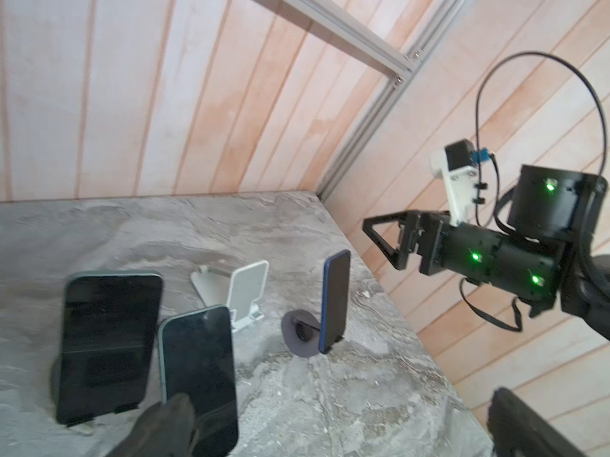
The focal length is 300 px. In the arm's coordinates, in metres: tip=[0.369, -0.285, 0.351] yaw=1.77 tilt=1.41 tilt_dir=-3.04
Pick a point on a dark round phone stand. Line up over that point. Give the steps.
Dark round phone stand: pixel (298, 336)
Where the gripper would land: below the picture
Offset right in the picture ≈ 0.125 m
Offset up in the picture ≈ 0.272 m
Picture right, in the arm's axes = (cos(yaw), sin(yaw)) = (cos(1.77), sin(1.77)) = (-0.198, 0.980)
Picture up, in the arm's axes = (-sin(yaw), cos(yaw)) = (-0.980, -0.198)
Move = offset right × picture right + offset up × picture up = 0.125 × (-0.198, 0.980) + 0.272 × (-0.980, -0.198) = (-0.291, 0.069) m
Goal = tip + move = (0.369, -0.285) + (-0.291, 0.069) = (0.078, -0.216) m
Distance to move = √((-0.291)² + 0.069²) = 0.299 m
Lined up before the move (within 0.02 m)? 0.299 ≥ 0.02, so no
